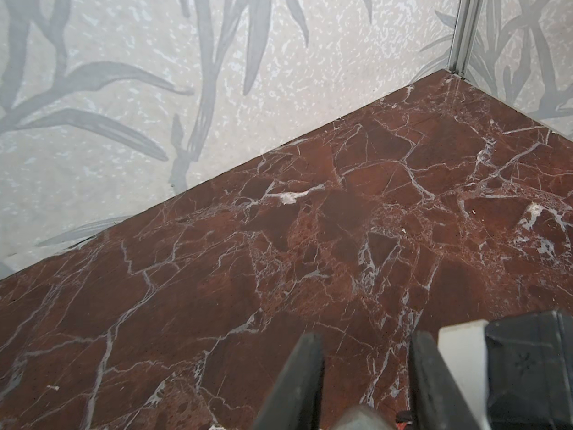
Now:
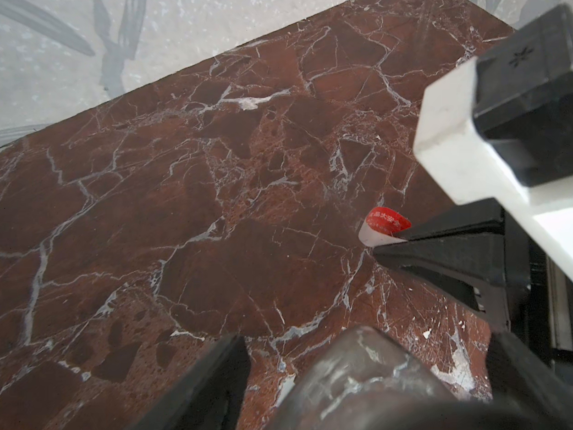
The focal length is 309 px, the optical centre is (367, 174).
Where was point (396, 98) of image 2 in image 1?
[421, 191]
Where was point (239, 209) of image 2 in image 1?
[275, 301]
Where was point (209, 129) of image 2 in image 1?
[254, 222]
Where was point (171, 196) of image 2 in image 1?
[217, 287]
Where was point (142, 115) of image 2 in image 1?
[200, 209]
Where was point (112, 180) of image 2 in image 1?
[170, 270]
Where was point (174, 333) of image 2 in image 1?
[211, 428]
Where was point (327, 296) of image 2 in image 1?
[353, 398]
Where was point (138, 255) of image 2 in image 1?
[186, 345]
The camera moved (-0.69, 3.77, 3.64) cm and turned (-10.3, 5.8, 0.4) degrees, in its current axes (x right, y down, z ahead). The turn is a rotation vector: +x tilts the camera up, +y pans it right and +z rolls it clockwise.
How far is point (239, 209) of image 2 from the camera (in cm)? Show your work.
In image 1: (275, 301)
Lens distortion: small, but non-square pixels can throw off triangulation
Depth: about 31.0 cm
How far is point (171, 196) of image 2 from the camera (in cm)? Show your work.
In image 1: (217, 287)
Lens distortion: small, but non-square pixels can throw off triangulation
Depth: about 31.0 cm
